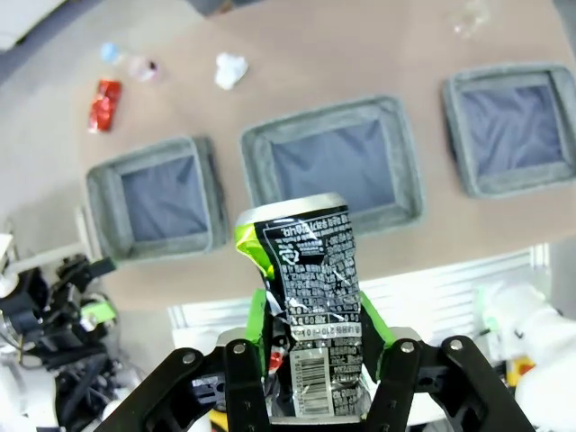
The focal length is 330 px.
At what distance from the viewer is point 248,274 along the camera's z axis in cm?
65.9

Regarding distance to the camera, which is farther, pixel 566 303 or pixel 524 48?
pixel 566 303

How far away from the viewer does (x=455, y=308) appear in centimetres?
71.6

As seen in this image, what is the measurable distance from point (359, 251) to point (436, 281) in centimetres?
25.1

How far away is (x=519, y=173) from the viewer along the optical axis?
0.523 metres

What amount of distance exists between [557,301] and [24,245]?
10.144 ft

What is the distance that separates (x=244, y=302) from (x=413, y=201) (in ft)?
1.629

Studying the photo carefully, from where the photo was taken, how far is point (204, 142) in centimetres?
60.2

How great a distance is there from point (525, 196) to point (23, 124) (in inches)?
107.69

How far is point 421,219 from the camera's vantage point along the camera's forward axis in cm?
51.6

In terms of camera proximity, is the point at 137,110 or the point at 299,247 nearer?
the point at 299,247

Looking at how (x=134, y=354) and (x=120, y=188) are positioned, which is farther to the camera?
(x=134, y=354)

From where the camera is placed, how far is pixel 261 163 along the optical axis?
0.613m

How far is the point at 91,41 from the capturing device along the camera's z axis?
1.535 m

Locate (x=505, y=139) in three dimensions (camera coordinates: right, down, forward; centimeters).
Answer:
(41.0, -15.8, 52.0)

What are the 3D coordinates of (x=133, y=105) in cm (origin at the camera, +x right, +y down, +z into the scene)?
(-35.3, -26.2, 65.3)

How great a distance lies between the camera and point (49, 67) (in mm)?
1625
